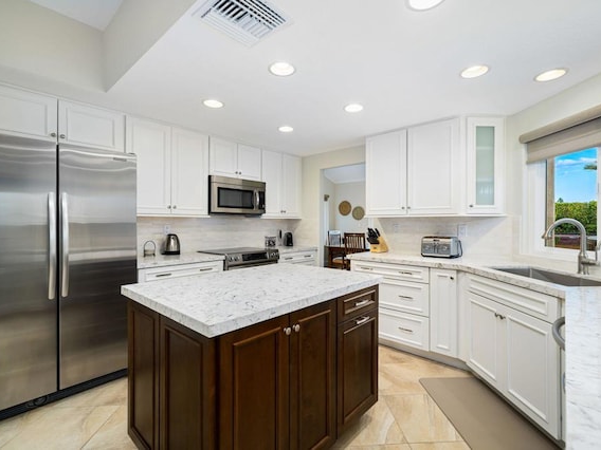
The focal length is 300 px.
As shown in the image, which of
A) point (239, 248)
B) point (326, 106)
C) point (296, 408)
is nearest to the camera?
point (296, 408)

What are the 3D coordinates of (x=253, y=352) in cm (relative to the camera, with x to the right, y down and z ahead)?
(-19, 51, 119)

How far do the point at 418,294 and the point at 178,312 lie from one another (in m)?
2.24

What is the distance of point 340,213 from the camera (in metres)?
9.16

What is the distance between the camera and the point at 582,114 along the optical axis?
6.47ft

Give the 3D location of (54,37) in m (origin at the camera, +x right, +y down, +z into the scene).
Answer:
(-1.73, -1.32, 2.15)

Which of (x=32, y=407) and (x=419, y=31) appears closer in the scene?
(x=419, y=31)

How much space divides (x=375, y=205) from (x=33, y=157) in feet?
9.62

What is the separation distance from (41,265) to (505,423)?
3228 millimetres

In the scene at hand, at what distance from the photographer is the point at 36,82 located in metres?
2.18

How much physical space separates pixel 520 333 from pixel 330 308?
4.28 feet

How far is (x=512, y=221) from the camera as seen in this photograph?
270cm

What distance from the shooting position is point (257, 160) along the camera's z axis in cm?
398

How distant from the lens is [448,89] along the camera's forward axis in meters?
2.18

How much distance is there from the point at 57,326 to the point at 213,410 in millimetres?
1739

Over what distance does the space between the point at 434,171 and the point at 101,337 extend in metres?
3.23

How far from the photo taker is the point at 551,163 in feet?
8.10

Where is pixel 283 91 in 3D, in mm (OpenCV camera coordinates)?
(-130, -1028, 2277)

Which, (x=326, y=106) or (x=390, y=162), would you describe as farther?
(x=390, y=162)

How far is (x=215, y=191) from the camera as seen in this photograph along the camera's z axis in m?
3.46

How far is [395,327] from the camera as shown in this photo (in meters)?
2.90

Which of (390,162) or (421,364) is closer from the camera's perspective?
(421,364)

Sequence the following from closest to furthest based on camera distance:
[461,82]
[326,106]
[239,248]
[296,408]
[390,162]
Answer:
1. [296,408]
2. [461,82]
3. [326,106]
4. [390,162]
5. [239,248]
